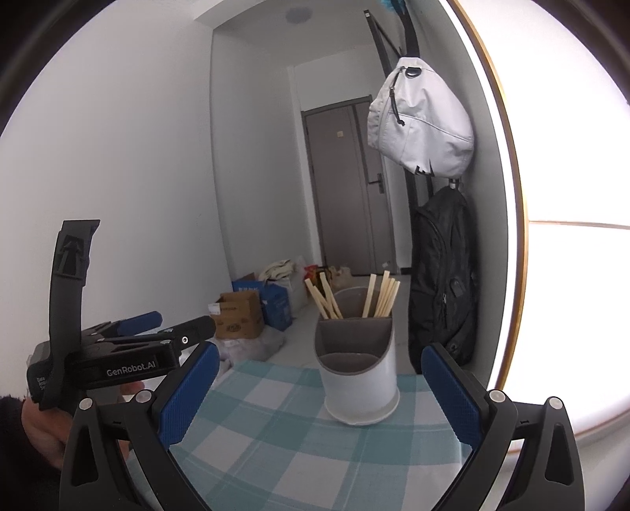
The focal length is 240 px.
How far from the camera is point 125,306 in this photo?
832 mm

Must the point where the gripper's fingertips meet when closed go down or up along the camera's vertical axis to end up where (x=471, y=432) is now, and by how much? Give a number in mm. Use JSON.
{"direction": "down", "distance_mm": 18}

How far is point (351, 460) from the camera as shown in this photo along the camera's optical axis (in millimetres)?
239

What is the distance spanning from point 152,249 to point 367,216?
84.31 inches

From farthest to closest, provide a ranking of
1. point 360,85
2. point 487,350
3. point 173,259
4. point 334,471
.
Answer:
point 360,85 → point 173,259 → point 487,350 → point 334,471

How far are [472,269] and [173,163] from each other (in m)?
1.446

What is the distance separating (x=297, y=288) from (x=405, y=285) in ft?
3.482

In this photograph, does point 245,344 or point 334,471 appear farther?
point 245,344

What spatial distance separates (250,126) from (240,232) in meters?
0.956

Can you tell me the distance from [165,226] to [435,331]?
127.6 cm

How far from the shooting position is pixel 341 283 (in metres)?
2.266

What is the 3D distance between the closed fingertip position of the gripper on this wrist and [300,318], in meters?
1.689

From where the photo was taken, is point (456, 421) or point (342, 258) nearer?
point (456, 421)

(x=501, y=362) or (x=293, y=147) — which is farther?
(x=293, y=147)

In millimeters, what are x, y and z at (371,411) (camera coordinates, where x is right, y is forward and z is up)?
(67, 291, -190)

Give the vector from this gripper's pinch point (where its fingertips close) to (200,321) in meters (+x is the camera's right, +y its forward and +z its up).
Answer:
(-0.098, 0.043, -0.002)

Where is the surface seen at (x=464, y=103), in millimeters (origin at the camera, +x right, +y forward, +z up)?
(280, 332, 337)

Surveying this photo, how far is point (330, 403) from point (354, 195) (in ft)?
8.216

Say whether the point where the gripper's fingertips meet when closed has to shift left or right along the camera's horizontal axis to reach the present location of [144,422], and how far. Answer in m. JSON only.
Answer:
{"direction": "left", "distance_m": 0.055}

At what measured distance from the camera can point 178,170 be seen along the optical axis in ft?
3.636

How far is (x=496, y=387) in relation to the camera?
0.334 metres

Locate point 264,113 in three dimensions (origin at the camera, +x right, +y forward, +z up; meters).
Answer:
(-0.559, 1.891, 1.522)

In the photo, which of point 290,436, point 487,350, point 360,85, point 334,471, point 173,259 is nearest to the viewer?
point 334,471

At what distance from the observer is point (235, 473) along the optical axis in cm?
22.0

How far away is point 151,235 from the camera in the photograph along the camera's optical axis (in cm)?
97.9

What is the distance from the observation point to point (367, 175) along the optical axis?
245.2cm

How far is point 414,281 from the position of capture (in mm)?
517
